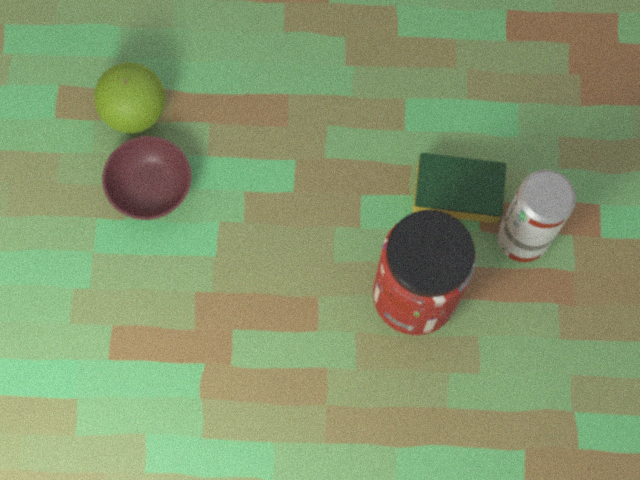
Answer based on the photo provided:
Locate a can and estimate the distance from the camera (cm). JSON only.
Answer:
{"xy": [536, 215], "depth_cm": 111.3}

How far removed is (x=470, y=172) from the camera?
1237 millimetres

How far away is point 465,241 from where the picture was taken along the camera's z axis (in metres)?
1.08

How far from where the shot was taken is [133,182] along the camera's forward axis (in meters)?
1.25

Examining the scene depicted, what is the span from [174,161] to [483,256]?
13.02 inches

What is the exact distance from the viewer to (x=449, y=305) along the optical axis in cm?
111.7

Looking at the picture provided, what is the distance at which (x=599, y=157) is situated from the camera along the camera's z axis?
1.27m

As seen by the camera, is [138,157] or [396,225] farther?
[138,157]

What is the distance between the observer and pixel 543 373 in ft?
3.95

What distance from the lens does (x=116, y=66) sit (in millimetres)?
1232

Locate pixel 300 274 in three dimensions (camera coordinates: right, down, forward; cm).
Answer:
(-2.0, 3.5, 123.0)

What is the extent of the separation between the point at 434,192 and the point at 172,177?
26.9 cm

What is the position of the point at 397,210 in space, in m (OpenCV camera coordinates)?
(0.080, -0.030, 1.253)

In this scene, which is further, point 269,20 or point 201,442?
point 269,20

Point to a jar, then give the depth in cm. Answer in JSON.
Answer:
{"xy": [423, 272], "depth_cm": 107.3}

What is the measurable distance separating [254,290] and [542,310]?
0.29 m

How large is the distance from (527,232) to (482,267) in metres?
0.10

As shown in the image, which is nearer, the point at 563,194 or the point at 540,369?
the point at 563,194

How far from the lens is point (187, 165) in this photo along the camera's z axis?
123.2 cm
